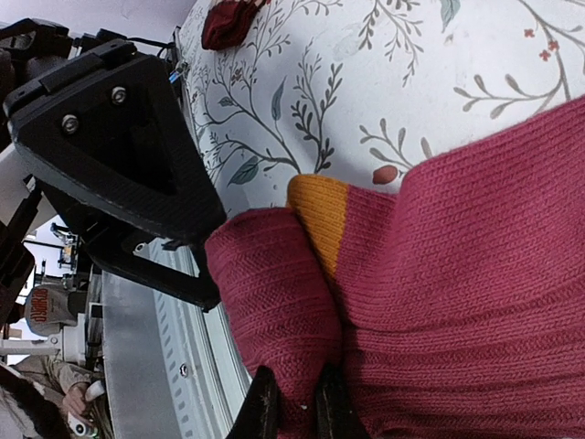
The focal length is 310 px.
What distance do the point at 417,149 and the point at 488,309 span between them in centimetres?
5.6

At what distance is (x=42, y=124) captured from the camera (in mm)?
77

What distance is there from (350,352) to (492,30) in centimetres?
11.7

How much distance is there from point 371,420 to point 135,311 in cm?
32.3

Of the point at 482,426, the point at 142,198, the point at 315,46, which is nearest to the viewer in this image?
the point at 482,426

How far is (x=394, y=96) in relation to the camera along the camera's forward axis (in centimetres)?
10.7

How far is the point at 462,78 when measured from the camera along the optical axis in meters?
0.086

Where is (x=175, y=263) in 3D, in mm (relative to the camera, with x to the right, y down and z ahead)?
(-94, 37, 234)

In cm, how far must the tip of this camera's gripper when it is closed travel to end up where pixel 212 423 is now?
11.4

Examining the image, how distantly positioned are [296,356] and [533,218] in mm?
70

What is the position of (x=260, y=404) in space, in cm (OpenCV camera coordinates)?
(-0.8, 4.5, 6.6)

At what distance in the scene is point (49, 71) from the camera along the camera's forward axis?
0.089 metres

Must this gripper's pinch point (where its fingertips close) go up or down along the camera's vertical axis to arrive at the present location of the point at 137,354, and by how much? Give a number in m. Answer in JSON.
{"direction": "down", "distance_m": 0.103}

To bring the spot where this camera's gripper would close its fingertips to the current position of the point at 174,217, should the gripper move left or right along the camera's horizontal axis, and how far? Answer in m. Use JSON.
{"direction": "left", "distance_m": 0.036}

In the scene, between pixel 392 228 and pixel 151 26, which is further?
pixel 151 26

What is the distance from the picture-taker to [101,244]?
0.134 meters

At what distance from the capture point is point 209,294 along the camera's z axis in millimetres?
128

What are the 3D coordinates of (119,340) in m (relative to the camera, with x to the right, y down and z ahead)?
(-0.260, 0.183, 0.390)

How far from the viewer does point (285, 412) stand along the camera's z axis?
0.219ft

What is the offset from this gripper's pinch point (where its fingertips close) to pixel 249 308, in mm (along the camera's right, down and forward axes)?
(-14, -25, -4)

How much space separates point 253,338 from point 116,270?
8.5cm

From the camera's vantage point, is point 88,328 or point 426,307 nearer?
point 426,307

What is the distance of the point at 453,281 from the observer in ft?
0.235

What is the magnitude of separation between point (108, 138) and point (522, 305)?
0.140 meters

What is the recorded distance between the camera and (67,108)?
0.083 metres

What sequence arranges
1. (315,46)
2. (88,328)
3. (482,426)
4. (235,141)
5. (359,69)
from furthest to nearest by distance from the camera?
(88,328), (235,141), (315,46), (359,69), (482,426)

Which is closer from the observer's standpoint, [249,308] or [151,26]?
[249,308]
